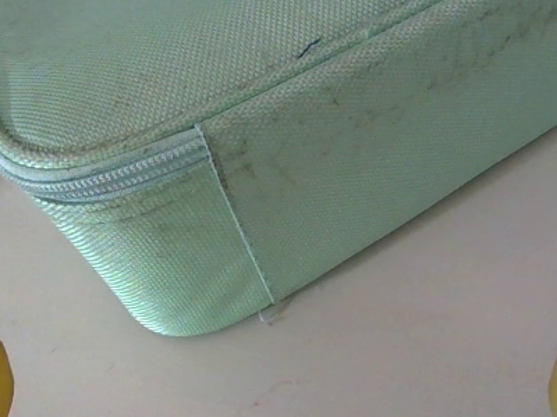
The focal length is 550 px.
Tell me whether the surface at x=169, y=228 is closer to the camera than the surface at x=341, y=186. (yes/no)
Yes.
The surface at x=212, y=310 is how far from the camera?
Approximately 0.185 m.
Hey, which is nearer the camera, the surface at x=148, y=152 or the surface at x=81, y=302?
The surface at x=148, y=152.
